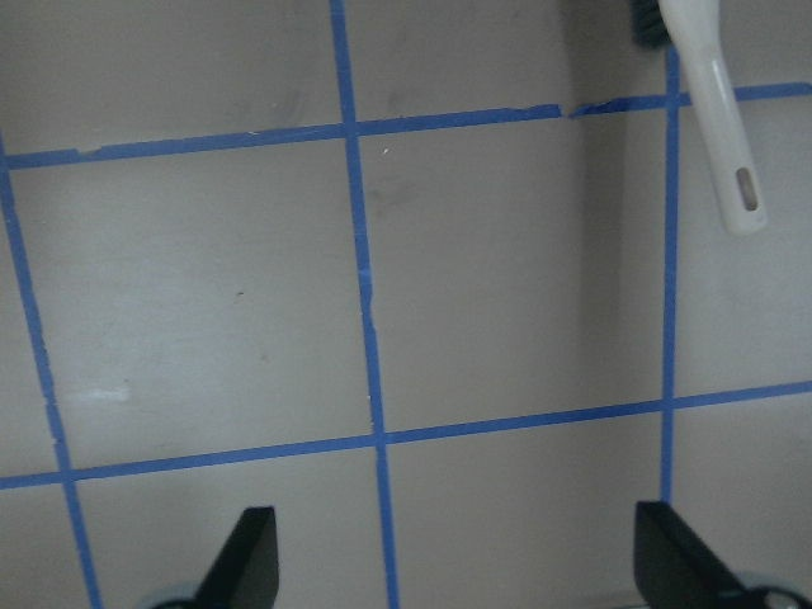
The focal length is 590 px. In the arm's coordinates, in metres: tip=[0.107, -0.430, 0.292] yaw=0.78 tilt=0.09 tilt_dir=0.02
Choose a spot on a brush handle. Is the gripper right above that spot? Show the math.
Brush handle: at (692, 19)
Spot straight below the gripper: (401, 322)
Error right in the image ≈ 0.184 m
Error up in the image ≈ 0.202 m
Image right, in the arm's axes = (cos(yaw), sin(yaw)) = (cos(0.78), sin(0.78)) = (0.711, 0.703)
Image up, in the arm's axes = (-sin(yaw), cos(yaw)) = (-0.703, 0.711)
Move = error right × image right + error up × image up = 0.184 × (0.711, 0.703) + 0.202 × (-0.703, 0.711) = (-0.011, 0.273) m
New position = tip + move = (0.107, -0.430) + (-0.011, 0.273) = (0.096, -0.157) m
Length of the move = √((-0.011)² + 0.273²) = 0.273 m
Lined up (within 0.02 m)? 0.273 ≥ 0.02, so no
